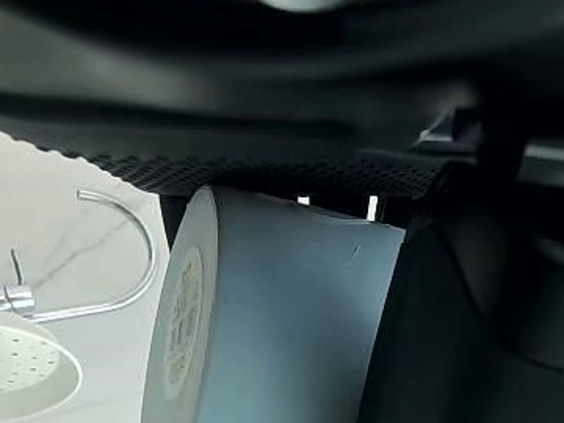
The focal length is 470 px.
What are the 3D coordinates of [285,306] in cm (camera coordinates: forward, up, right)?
(8.2, -1.7, 0.1)

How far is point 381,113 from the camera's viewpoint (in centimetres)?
5.7

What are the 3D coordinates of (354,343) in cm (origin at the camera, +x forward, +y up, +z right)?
(8.3, -2.4, 1.3)

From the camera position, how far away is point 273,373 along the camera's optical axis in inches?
3.13

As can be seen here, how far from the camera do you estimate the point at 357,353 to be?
0.272ft

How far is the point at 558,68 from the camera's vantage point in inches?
2.04

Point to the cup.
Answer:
(254, 364)

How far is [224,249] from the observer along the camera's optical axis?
83mm

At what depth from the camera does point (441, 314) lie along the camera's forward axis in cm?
6.0

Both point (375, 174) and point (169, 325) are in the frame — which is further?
point (169, 325)

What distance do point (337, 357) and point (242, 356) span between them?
17mm

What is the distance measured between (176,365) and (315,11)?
0.237 ft

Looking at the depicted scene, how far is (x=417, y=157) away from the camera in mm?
67

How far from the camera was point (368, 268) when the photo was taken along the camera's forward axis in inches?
3.48

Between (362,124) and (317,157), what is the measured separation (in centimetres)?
1.2

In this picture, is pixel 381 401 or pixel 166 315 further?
pixel 166 315

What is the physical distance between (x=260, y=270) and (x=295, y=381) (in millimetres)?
21

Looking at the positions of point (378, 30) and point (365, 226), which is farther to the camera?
point (365, 226)
